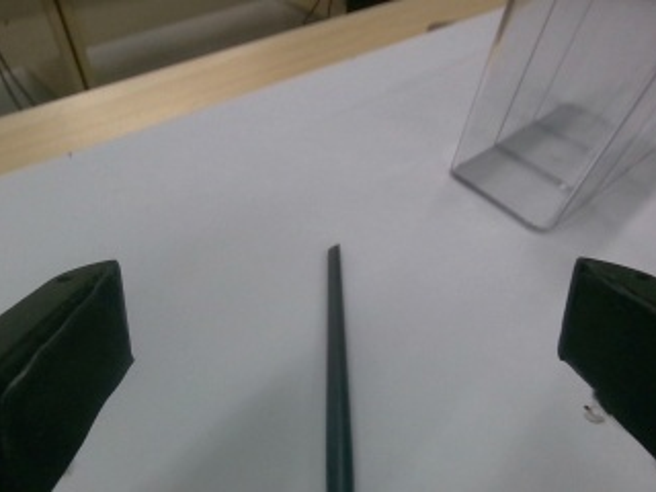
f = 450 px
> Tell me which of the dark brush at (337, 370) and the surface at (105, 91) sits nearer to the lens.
The closer one is the dark brush at (337, 370).
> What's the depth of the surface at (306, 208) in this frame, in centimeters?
Looks like 21.3 centimeters.
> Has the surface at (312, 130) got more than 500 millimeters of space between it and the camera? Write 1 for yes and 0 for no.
0
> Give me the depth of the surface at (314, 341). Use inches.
Roughly 6.5 inches.
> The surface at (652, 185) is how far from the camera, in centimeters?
I'd estimate 24.8 centimeters.
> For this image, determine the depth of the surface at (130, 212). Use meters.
The depth is 0.200 meters.
